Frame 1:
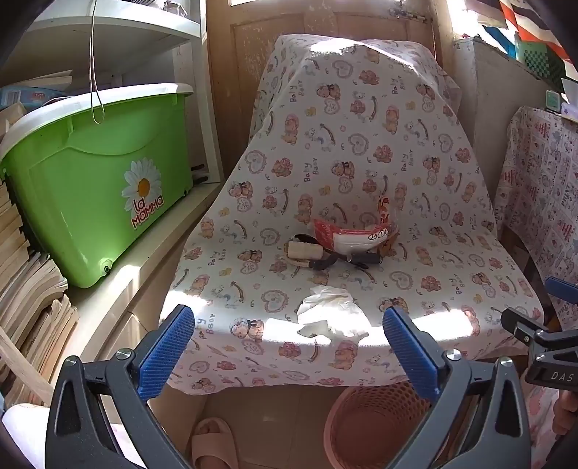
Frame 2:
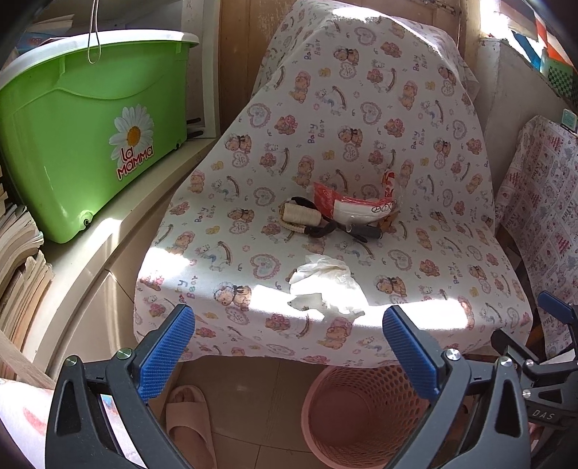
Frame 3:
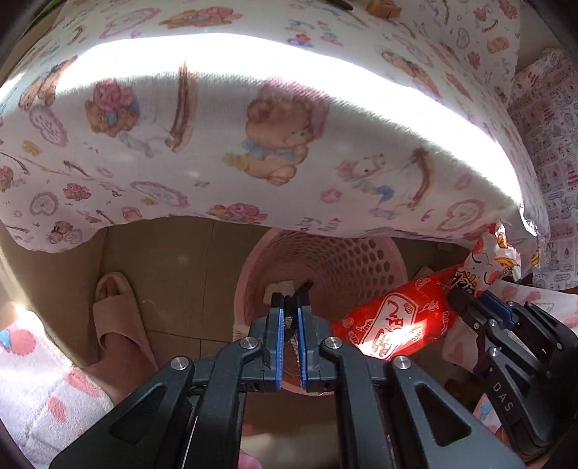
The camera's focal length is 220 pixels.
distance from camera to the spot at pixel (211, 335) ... 16.0 in.
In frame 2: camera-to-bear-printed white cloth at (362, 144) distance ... 12.3 in.
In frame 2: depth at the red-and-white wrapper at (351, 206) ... 10.4 in.
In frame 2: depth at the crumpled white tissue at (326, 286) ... 8.2 in.
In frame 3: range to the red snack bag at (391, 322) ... 5.3 in.
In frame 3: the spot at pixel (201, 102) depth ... 2.1 in.
